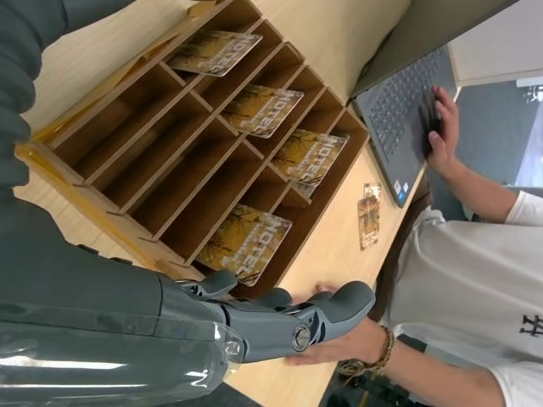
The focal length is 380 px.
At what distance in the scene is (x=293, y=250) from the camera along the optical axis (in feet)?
0.878

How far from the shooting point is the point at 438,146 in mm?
659

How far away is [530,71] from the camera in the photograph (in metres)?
0.661

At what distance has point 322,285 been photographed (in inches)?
20.51

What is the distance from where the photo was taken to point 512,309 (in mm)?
588

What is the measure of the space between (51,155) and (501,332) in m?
0.658

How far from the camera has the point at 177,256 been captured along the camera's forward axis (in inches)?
9.22

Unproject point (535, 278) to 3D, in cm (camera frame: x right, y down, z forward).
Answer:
(41.7, 11.9, 59.0)

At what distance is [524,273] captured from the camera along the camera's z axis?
60.1cm

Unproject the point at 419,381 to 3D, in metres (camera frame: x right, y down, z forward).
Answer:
(0.205, 0.246, 0.521)

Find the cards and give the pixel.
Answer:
[368, 217]

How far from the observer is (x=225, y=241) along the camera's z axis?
26.1 cm
